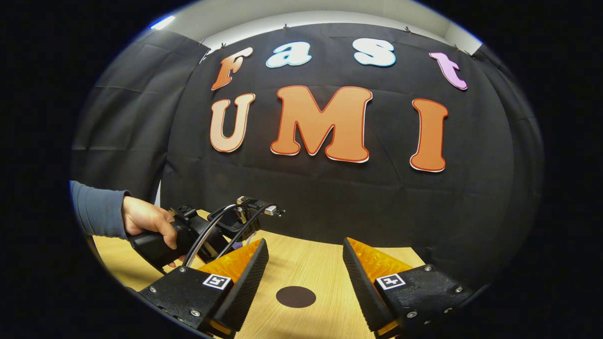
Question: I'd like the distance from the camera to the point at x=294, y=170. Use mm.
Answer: roughly 577 millimetres

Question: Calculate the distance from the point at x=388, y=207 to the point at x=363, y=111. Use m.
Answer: roughly 0.382 metres

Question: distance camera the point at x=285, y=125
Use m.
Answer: roughly 0.567 metres

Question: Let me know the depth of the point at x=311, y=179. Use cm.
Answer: roughly 56.2 centimetres

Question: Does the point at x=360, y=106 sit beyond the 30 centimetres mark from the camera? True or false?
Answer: true

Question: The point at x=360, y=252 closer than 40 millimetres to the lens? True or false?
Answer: false

